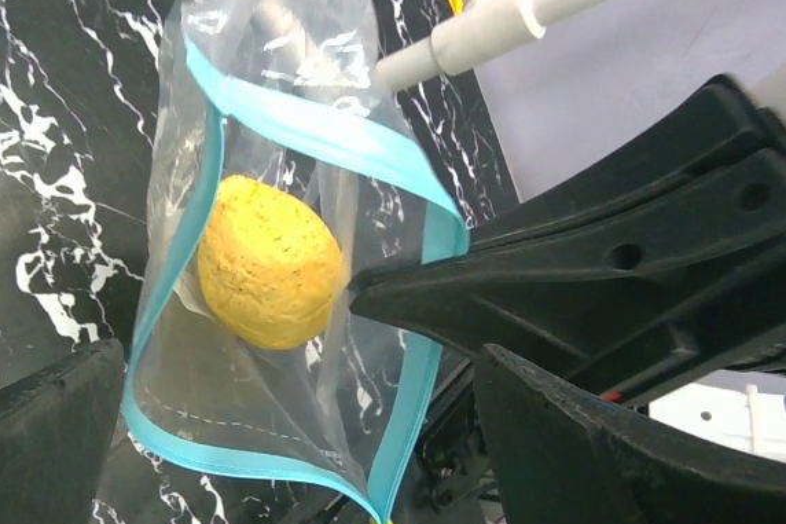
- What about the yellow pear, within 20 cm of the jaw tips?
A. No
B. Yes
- B
